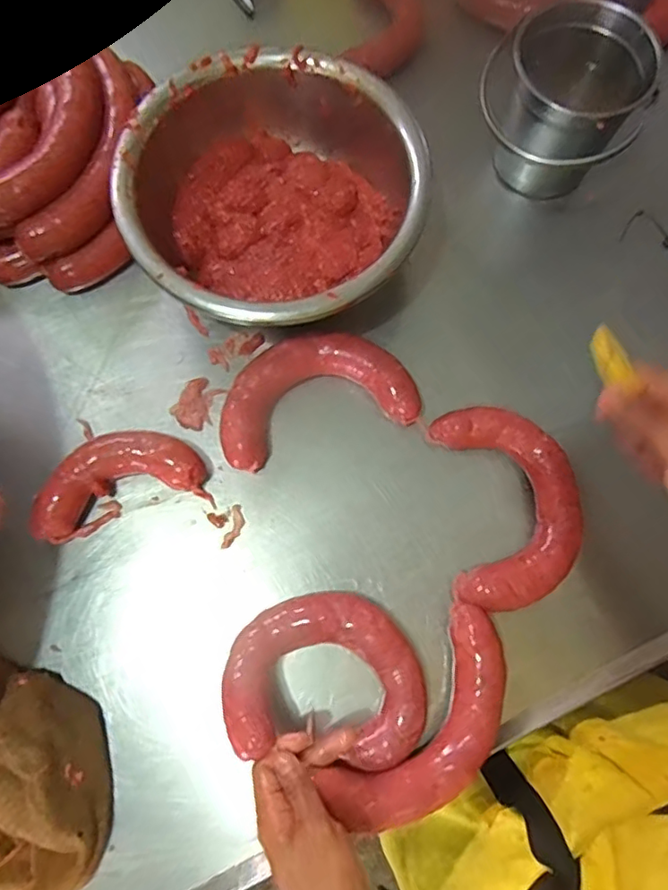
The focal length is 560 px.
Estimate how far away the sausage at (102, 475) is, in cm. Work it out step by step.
Opposite edges: (30, 520), (209, 472)
Physical size: about 17.8 cm
Apparent size = sqrt((209 - 30)^2 + (520 - 472)^2) = 185 px
Distance from the camera = focal length * physical size / apparent size = 560 * 17.8 / 185 = 53.9 cm
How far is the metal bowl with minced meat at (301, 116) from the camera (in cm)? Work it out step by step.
Opposite edges: (109, 187), (429, 187)
Physical size: about 32.9 cm
Apparent size = 429 - 109 = 320 px
Distance from the camera = focal length * physical size / apparent size = 560 * 32.9 / 320 = 57.6 cm
